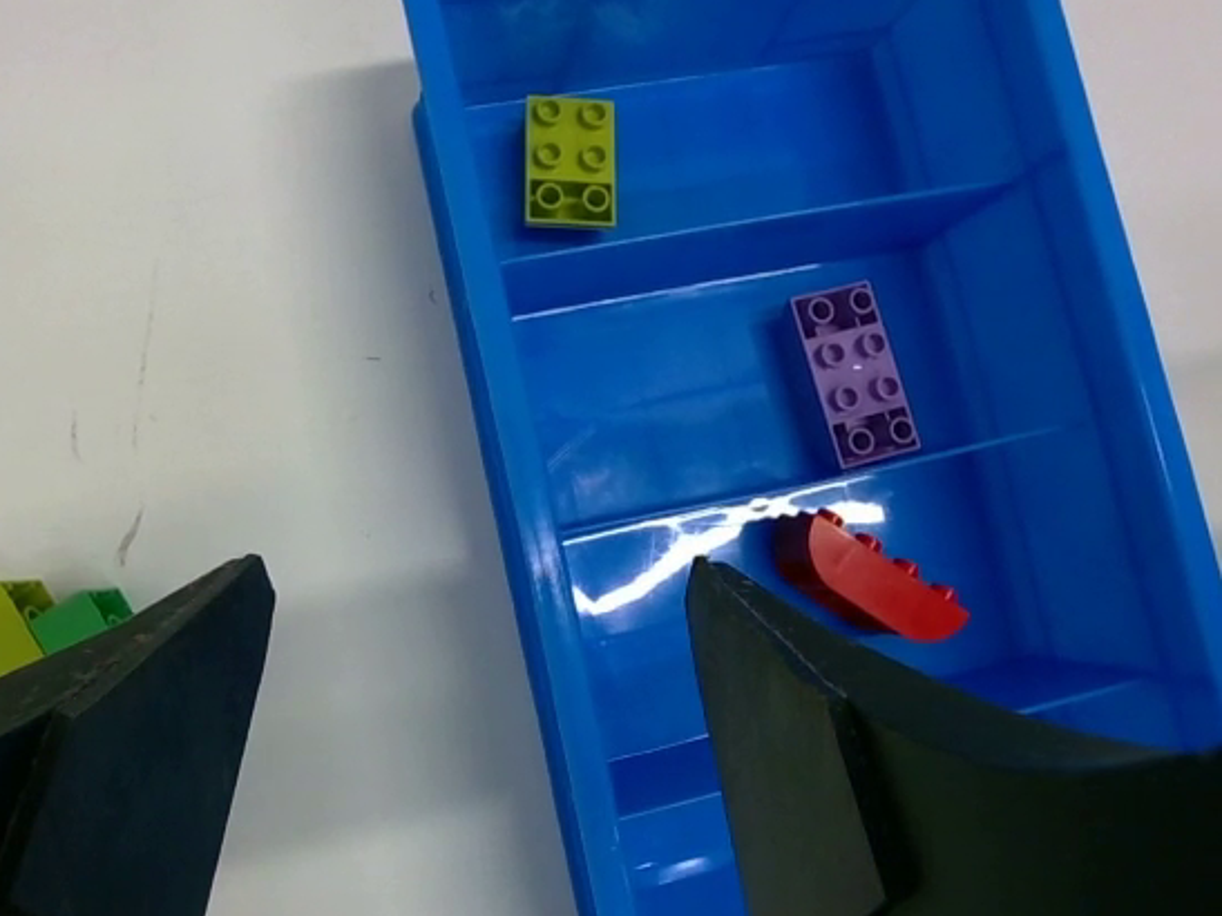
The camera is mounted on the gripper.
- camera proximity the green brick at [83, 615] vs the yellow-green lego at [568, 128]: green brick
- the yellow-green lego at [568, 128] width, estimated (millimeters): 31
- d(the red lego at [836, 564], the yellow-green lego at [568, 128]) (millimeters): 175
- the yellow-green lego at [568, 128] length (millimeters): 45
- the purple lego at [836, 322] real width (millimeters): 31
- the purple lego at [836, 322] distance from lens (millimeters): 315
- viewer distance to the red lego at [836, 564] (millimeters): 287
